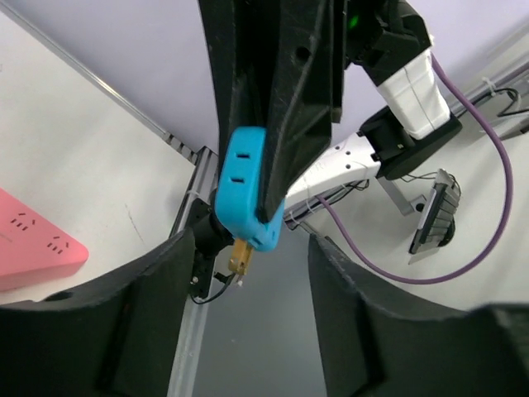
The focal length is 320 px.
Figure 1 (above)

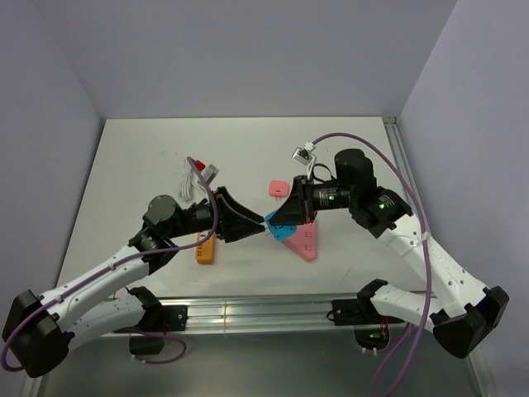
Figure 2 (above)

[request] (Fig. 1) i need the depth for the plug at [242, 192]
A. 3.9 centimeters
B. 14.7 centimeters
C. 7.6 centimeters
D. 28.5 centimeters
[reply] B.
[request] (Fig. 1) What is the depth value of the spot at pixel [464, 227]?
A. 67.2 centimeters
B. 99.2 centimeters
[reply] B.
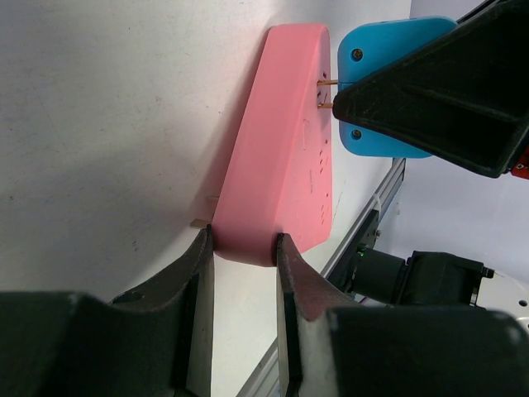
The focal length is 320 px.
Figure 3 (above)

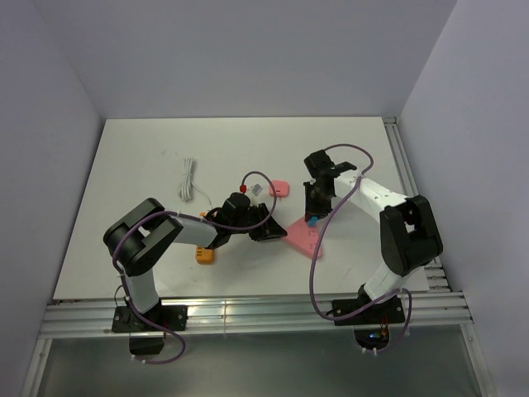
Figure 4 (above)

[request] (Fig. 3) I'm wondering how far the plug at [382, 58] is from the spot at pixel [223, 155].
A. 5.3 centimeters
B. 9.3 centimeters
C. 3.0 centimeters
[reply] B.
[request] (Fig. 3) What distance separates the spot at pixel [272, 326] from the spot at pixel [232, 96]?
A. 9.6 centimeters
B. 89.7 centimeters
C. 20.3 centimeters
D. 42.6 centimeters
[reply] C.
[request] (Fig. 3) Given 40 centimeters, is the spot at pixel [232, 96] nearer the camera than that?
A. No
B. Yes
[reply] B.
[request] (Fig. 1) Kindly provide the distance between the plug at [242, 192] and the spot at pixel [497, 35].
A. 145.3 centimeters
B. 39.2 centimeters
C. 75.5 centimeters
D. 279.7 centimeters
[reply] C.
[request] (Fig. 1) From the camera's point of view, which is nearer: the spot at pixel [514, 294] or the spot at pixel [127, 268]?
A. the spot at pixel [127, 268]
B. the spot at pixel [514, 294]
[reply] A.
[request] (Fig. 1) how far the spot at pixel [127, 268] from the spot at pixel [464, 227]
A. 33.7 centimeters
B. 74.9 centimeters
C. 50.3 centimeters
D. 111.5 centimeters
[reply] D.
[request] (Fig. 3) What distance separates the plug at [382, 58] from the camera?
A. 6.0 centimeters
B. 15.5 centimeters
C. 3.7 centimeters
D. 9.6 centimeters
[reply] B.
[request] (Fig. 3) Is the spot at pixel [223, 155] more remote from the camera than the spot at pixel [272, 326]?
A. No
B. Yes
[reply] A.
